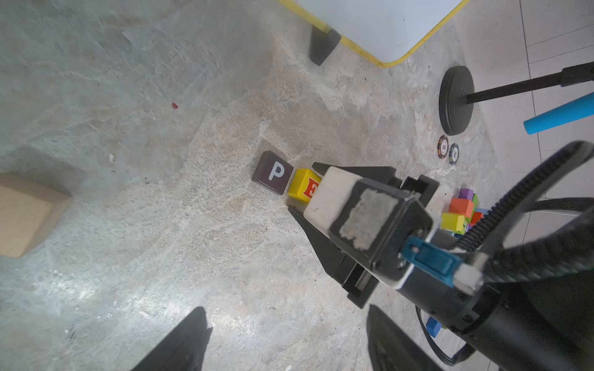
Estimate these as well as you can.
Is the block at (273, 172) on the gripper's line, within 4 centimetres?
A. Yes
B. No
A.
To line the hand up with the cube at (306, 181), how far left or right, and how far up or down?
Right: 1.7 centimetres and up: 0.6 centimetres
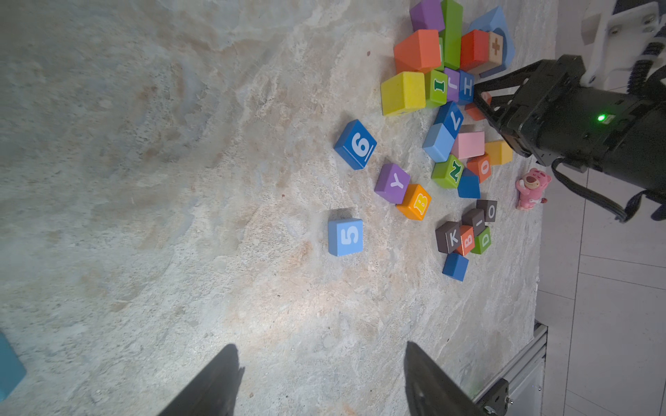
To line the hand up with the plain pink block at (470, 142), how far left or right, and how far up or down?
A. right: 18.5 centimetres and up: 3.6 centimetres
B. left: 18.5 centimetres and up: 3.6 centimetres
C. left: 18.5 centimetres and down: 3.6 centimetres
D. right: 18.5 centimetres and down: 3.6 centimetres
A.
